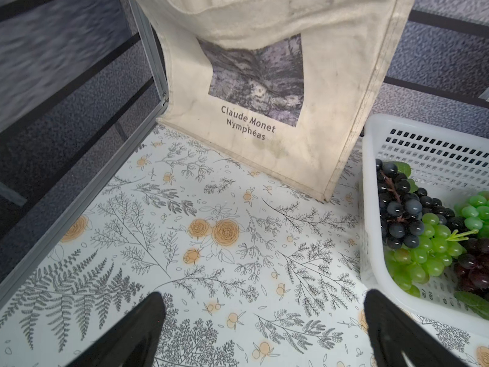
To grab the green leaf at pixel (479, 305), should the gripper head right or left in the camera's view?
(A) left
(B) right
=> (B)
If someone accidentally deleted half the image and the green leaf at pixel (479, 305) vanished, which half went, right or left?
(A) right
(B) left
=> (A)
